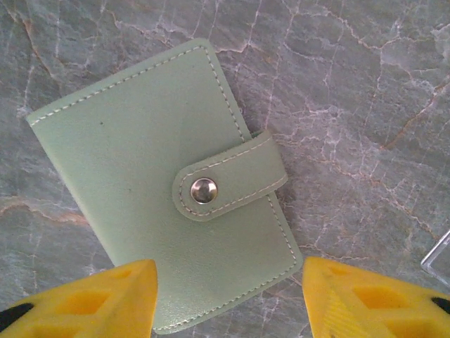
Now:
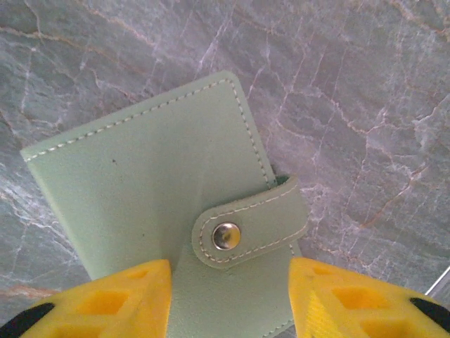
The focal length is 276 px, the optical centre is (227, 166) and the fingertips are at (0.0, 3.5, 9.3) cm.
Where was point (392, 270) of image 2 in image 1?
[420, 193]
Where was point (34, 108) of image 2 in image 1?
[66, 52]
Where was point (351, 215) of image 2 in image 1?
[370, 137]
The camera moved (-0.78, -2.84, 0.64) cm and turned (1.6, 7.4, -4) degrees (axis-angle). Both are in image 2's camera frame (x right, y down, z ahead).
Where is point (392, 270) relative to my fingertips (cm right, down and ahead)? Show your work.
In image 1: (420, 193)
Lens distortion: small
With the camera's turn undone = (420, 193) rotated by (-1.6, -7.4, 4) degrees = (369, 210)
Parallax in y = 210 - 270 = -60 px
Pixels from centre = 210 - 166 = 44 px
Depth = (focal length * move down - pixels from centre * move ahead) / parallax = (276 * (-2.84) - 44 * 0.64) / (-60) = (-783.84 - 28.16) / (-60) = -812 / (-60) = 13.5 cm
Right of the camera = (x - centre x) * depth / focal length = (392 - 227) * 13.5 / 276 = 8.1 cm
Down from the camera = (y - centre y) * depth / focal length = (270 - 166) * 13.5 / 276 = 5.1 cm
Offset = (right, down, depth) - fingertips = (8.1, 5.1, 13.5) - (0.0, 3.5, 9.3) = (8.1, 1.6, 4.2) cm
Between the fingers? no
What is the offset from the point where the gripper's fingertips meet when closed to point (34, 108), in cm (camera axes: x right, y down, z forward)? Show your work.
In image 1: (66, 52)
Lens distortion: small
With the camera's turn undone = (66, 52) rotated by (-1.6, -7.4, 4) degrees = (26, 38)
Parallax in y = 38 - 108 = -70 px
Pixels from centre = 38 - 166 = -128 px
Depth = (focal length * move down - pixels from centre * move ahead) / parallax = (276 * (-2.84) - (-128) * 0.64) / (-70) = (-783.84 - (-81.92)) / (-70) = -701.92 / (-70) = 10.0 cm
Right of the camera = (x - centre x) * depth / focal length = (34 - 227) * 10.0 / 276 = -7.0 cm
Down from the camera = (y - centre y) * depth / focal length = (108 - 166) * 10.0 / 276 = -2.1 cm
Offset = (right, down, depth) - fingertips = (-7.0, -2.1, 10.0) - (0.0, 3.5, 9.3) = (-7.0, -5.6, 0.7) cm
Between the fingers? no
